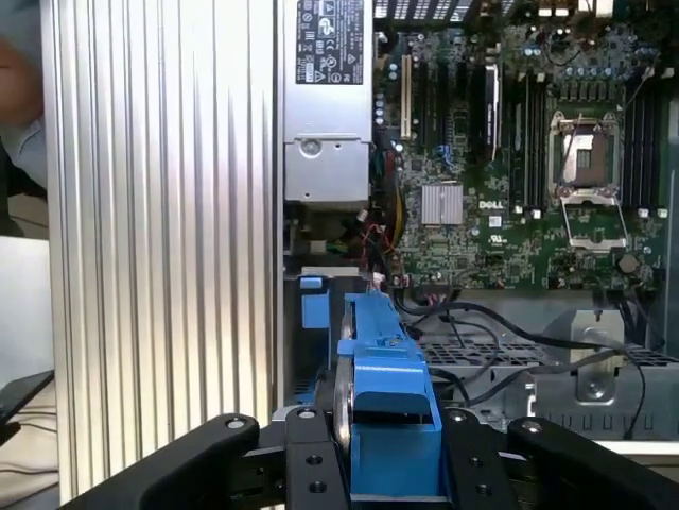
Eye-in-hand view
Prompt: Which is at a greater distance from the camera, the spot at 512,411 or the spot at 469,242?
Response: the spot at 469,242

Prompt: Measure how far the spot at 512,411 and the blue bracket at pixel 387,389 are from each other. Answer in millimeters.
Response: 326 mm

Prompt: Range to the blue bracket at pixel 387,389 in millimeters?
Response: 95 mm

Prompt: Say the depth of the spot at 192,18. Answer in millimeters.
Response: 468 mm

